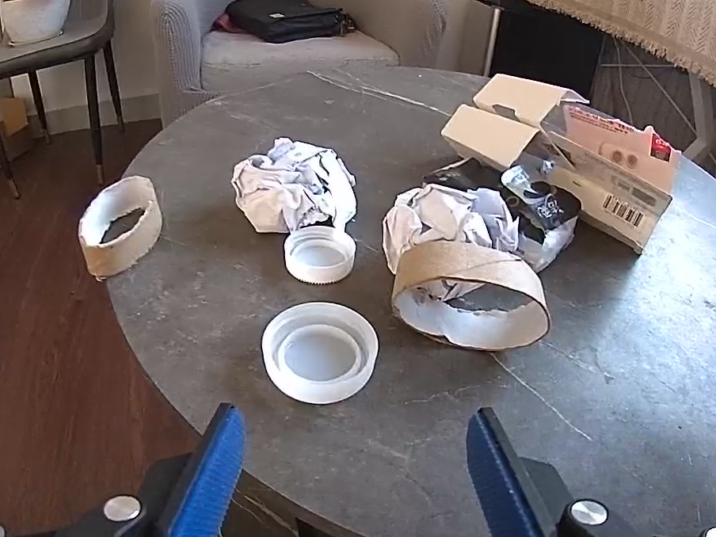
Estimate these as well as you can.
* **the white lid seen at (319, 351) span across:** 41 mm.
